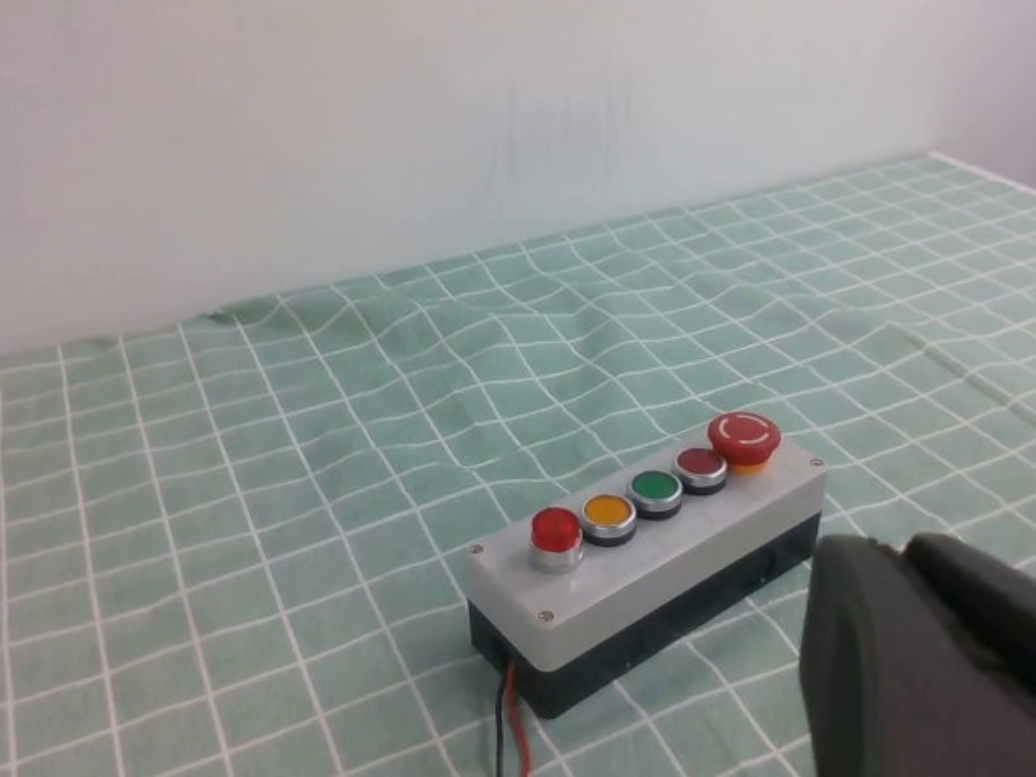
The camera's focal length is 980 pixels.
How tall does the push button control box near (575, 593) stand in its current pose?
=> Approximately 8.5 centimetres
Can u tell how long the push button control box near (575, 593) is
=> Approximately 21.0 centimetres
